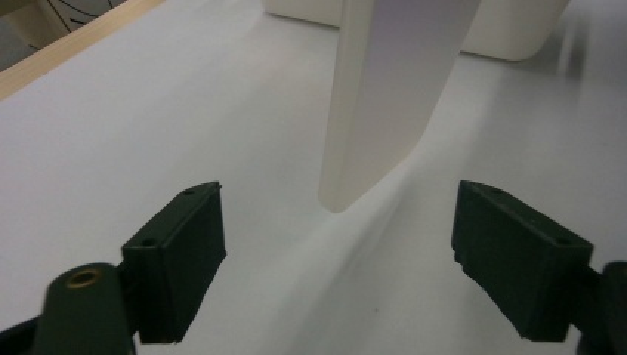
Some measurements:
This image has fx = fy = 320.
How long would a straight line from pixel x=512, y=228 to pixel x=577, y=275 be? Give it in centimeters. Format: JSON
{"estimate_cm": 1.5}
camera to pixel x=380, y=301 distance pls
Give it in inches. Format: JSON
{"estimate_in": 6.4}
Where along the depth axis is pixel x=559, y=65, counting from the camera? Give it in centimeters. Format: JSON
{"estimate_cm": 26.8}
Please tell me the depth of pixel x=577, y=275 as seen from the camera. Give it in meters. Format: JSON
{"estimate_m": 0.066}
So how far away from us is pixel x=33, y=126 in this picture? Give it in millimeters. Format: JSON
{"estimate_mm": 260}
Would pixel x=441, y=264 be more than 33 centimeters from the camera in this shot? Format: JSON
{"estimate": false}
